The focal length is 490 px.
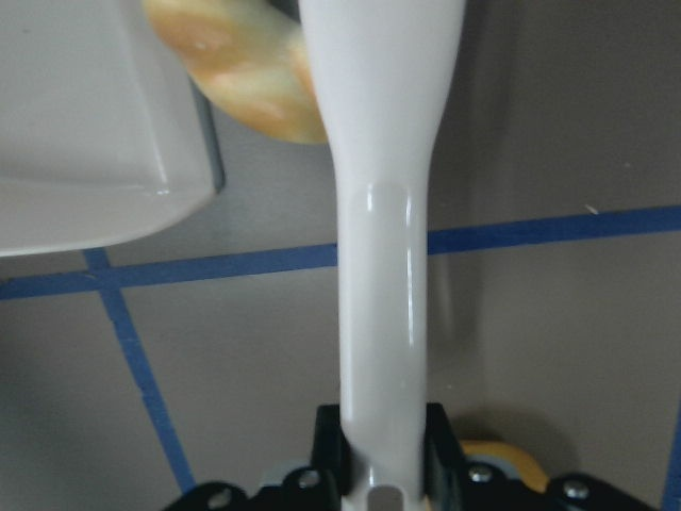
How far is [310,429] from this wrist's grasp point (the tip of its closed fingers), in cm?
8.3

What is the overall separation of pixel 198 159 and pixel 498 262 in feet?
0.39

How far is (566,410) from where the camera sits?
218 mm

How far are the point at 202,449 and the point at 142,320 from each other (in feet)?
0.25

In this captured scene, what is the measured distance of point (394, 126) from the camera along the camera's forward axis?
118 mm

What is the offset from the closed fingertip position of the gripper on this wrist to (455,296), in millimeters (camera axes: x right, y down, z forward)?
(34, -42, 38)

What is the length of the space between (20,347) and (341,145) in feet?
0.64

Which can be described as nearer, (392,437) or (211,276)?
(392,437)

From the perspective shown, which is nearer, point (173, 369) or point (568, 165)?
point (568, 165)

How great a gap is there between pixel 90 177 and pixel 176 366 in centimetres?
9.2

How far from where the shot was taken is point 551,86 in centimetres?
16.2

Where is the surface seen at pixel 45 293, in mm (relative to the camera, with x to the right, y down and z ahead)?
(-129, 16, 214)

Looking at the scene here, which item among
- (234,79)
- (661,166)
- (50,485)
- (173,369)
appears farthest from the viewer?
(50,485)

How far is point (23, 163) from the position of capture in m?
0.18

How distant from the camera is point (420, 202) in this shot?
12.5 cm

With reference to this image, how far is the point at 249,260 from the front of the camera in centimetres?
19.8

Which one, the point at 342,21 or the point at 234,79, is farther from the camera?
the point at 234,79

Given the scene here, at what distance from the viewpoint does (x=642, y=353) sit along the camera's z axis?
0.666 feet

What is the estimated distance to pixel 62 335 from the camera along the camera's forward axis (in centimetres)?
22.3

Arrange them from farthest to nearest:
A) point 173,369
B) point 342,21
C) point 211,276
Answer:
point 173,369, point 211,276, point 342,21

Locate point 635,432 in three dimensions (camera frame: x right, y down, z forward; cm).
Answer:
(13.2, 7.9, 22.1)

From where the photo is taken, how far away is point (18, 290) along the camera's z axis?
0.702ft

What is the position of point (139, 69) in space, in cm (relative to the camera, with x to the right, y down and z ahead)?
(-6.8, -6.3, 16.5)

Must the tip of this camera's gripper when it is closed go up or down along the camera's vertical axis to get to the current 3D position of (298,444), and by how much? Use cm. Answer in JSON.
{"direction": "down", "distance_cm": 3.3}

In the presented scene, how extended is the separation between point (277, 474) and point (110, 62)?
0.14 meters

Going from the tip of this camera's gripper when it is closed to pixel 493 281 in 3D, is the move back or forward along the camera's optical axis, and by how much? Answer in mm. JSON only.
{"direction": "forward", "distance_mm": 33}

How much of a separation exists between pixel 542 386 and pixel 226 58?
18.0 cm
